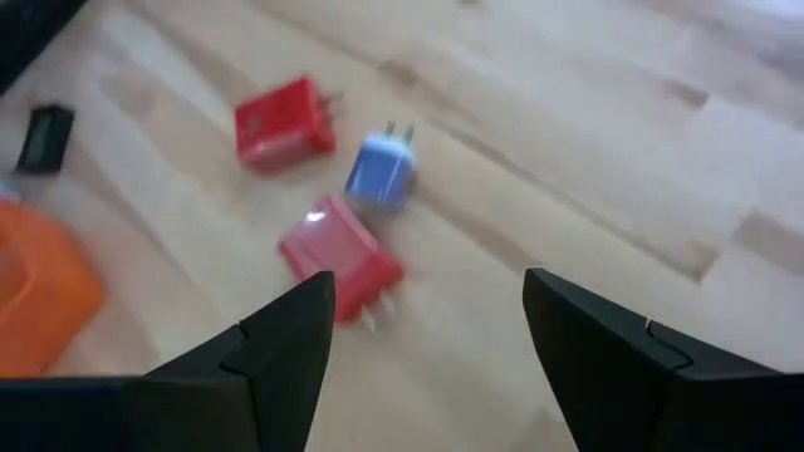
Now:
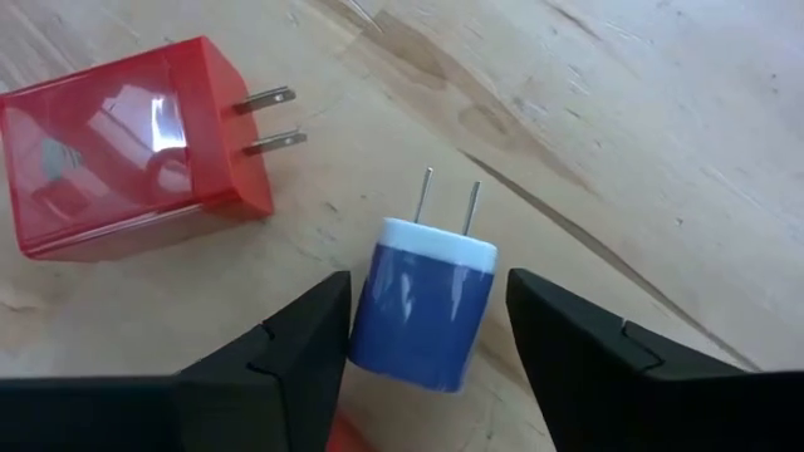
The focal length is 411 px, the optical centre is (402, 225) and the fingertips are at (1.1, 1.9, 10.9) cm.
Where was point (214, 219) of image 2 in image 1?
[310, 151]
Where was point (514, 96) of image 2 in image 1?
[447, 88]
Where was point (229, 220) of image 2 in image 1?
[315, 151]
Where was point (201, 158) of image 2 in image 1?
[304, 122]
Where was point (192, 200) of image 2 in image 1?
[300, 137]
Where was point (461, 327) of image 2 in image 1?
[395, 183]
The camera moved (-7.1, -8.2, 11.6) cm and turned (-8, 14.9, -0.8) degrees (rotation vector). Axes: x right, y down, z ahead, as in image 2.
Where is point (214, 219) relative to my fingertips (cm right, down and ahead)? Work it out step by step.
Match in image 1: (310, 151)
Lens distortion: small
Corrected for the turn = (310, 151) rotated by (8, -14.9, 0.8) degrees = (183, 76)
Disparity in y = 76 - 219 = -143 px
Pixels from centre = 76 - 225 = -149 px
Depth = (focal length × move down - pixels from centre × move ahead) / disparity = (411 × (-8.2) - (-149) × 11.6) / (-143) = (-3370.2 - (-1728.4)) / (-143) = -1641.8 / (-143) = 11.5 cm
Right of the camera = (x - centre x) × depth / focal length = (214 - 402) × 11.5 / 411 = -5.3 cm
Down from the camera = (y - centre y) × depth / focal length = (219 - 225) × 11.5 / 411 = -0.2 cm
Offset = (right, down, depth) - fingertips = (-5.3, -0.2, 11.5) - (1.1, 1.9, 10.9) = (-6.4, -2.1, 0.6) cm
Between the fingers? no
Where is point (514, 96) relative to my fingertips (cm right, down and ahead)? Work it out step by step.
Match in image 1: (447, 88)
Lens distortion: small
Corrected for the turn = (447, 88) rotated by (8, -14.9, 0.8) degrees = (341, 19)
Disparity in x = 341 - 514 = -173 px
Pixels from centre = 341 - 402 = -61 px
Depth = (focal length × move right - pixels from centre × move ahead) / disparity = (411 × (-7.1) - (-61) × 11.6) / (-173) = (-2918.1 - (-707.6)) / (-173) = -2210.5 / (-173) = 12.8 cm
Right of the camera = (x - centre x) × depth / focal length = (514 - 402) × 12.8 / 411 = 3.5 cm
Down from the camera = (y - centre y) × depth / focal length = (96 - 225) × 12.8 / 411 = -4.0 cm
Offset = (right, down, depth) - fingertips = (3.5, -4.0, 12.8) - (1.1, 1.9, 10.9) = (2.4, -5.9, 1.9) cm
Between the fingers? no
